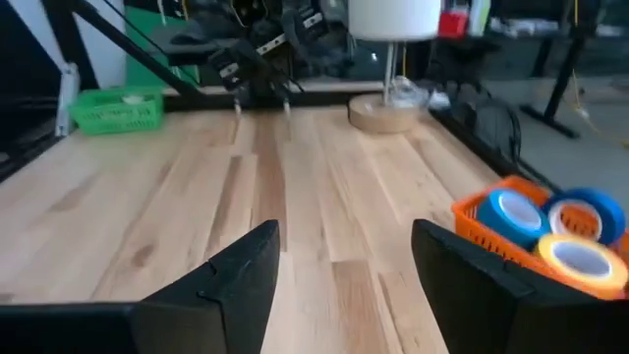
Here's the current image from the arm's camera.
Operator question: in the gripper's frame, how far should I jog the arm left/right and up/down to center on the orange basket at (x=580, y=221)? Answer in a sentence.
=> Shift 23.3 cm to the right and 8.8 cm down.
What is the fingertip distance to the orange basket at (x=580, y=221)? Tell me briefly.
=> Looks like 30.1 cm.
